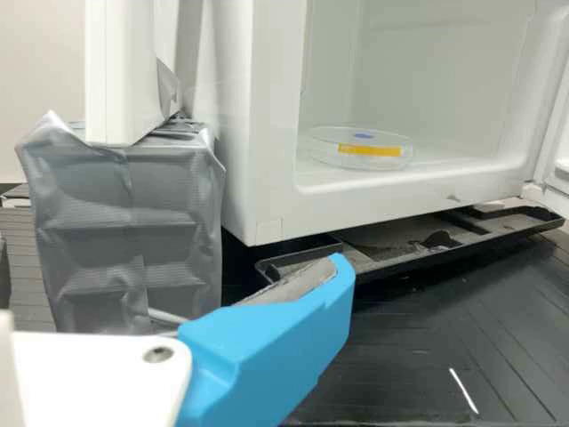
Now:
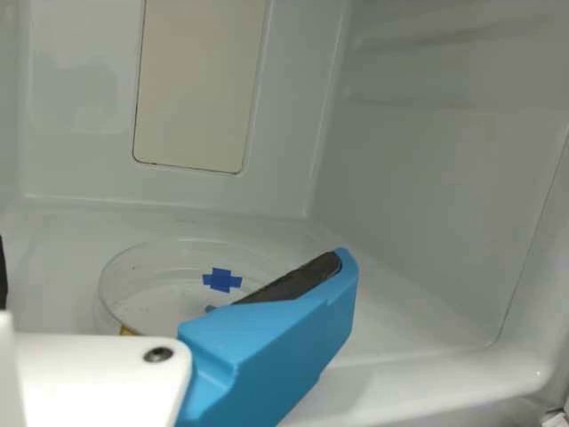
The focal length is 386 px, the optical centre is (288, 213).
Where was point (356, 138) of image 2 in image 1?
[384, 56]
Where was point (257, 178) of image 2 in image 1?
[312, 95]
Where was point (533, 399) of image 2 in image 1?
[518, 170]
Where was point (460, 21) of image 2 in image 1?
out of view
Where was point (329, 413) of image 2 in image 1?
[437, 169]
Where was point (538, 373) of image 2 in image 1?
[519, 158]
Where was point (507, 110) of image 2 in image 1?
[493, 22]
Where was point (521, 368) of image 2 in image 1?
[511, 158]
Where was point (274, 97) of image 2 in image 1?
[321, 32]
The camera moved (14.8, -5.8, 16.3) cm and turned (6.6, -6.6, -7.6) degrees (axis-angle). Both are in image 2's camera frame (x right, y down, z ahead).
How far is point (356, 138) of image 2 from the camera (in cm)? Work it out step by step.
Same point in image 1: (384, 56)
Lens distortion: small
With the camera's turn undone = (384, 56) rotated by (-6.6, 6.6, 7.6) degrees = (445, 117)
Parallax in x = 445 − 356 = 89 px
Pixels from centre = 445 − 288 = 157 px
Depth = (focal length × move right − pixels from centre × move ahead) ÷ parallax = (386 × 14.8 − 157 × 16.3) ÷ 89 = (5712.8 − 2559.1) ÷ 89 = 3153.7 ÷ 89 = 35.4 cm
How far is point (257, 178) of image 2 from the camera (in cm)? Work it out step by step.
Same point in image 1: (312, 95)
Lens distortion: small
With the camera's turn undone = (312, 95) rotated by (-6.6, 6.6, 7.6) degrees = (368, 148)
Parallax in x = 368 − 257 = 111 px
Pixels from centre = 368 − 288 = 80 px
Depth = (focal length × move right − pixels from centre × move ahead) ÷ parallax = (386 × 14.8 − 80 × 16.3) ÷ 111 = (5712.8 − 1304) ÷ 111 = 4408.8 ÷ 111 = 39.7 cm
